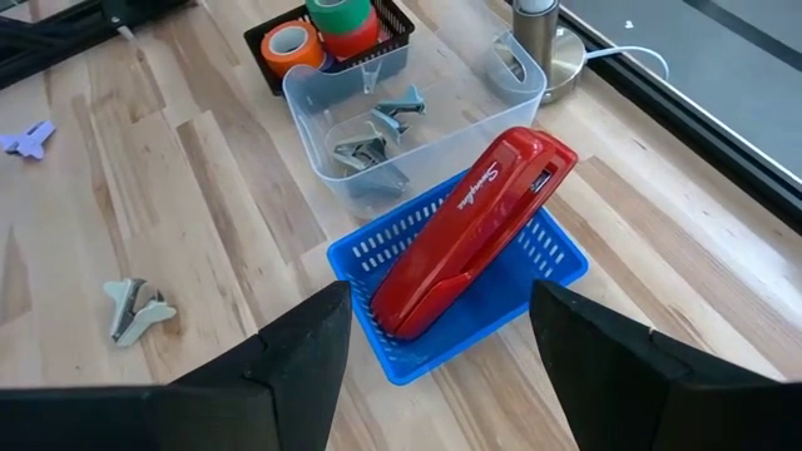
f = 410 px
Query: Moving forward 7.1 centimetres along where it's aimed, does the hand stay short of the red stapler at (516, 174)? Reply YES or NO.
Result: YES
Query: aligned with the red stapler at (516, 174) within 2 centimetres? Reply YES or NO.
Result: NO
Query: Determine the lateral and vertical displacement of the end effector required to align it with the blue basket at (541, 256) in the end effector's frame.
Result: 9.0 centimetres right and 7.6 centimetres down
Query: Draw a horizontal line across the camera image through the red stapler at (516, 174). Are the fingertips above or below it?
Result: below
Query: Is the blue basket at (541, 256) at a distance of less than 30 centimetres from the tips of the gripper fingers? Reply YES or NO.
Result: YES
